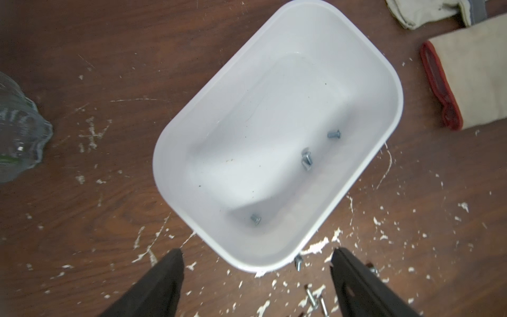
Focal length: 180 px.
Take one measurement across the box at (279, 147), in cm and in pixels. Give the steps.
Real size ≈ 23.9 cm
Opposite edges: (197, 234), (375, 47)
Apparent size = √((375 - 197)² + (234 - 47)²) = 258 px
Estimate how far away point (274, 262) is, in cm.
16.3
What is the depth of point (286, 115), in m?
0.234
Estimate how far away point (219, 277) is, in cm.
21.7
